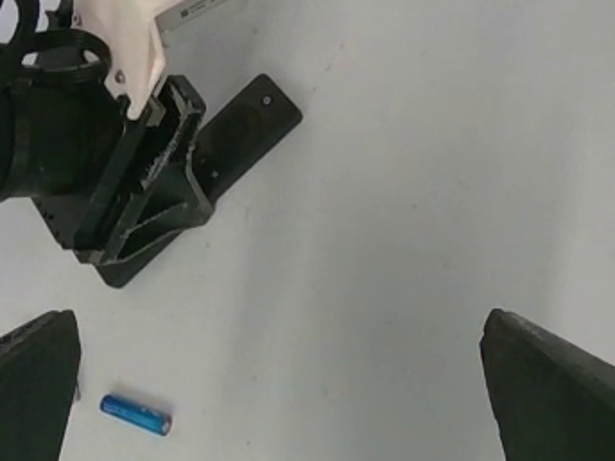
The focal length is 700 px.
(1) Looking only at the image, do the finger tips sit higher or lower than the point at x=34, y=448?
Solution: higher
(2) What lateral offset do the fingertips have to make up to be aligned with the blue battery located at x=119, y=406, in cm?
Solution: 9.1 cm to the left
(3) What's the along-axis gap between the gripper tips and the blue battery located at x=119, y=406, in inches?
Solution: 3.8 in
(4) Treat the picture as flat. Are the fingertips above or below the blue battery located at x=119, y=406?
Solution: above
